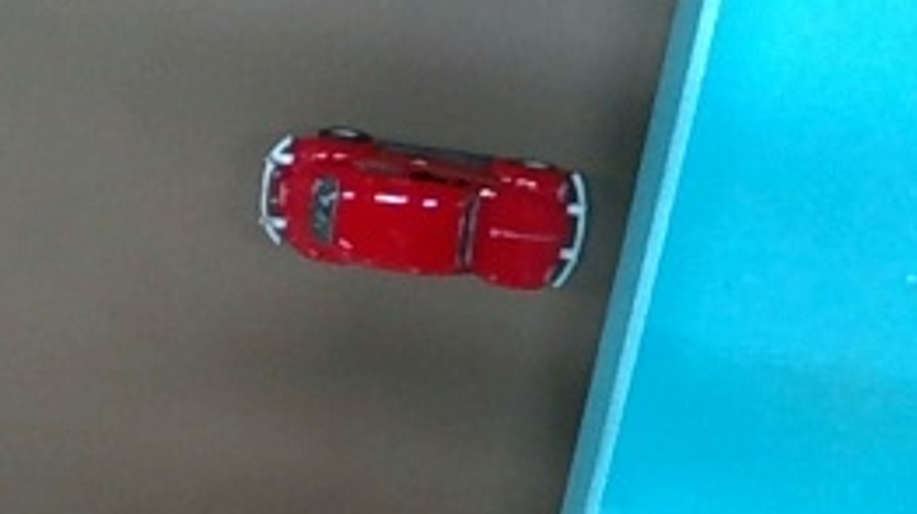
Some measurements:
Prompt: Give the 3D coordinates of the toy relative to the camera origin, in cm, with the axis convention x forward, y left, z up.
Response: [46.1, 0.6, 3.9]

